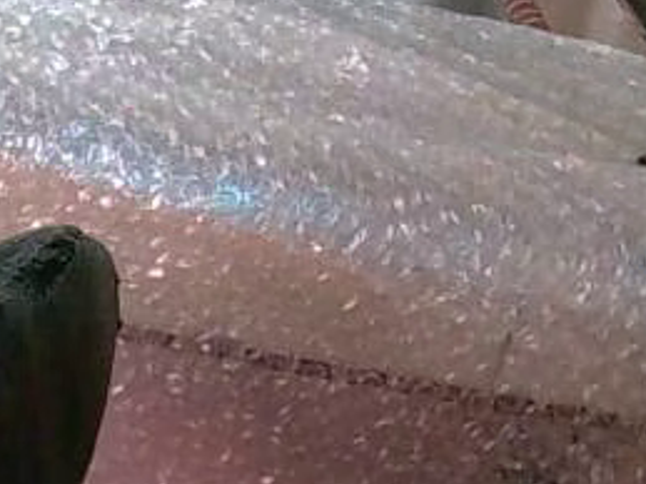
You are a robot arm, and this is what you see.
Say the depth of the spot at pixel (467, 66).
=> ~16.4 in.
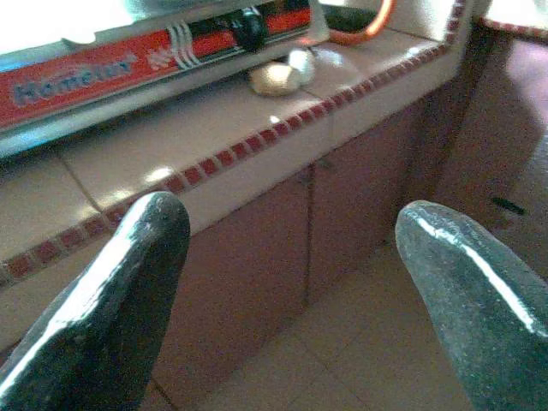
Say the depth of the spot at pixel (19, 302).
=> ~10.4 in.
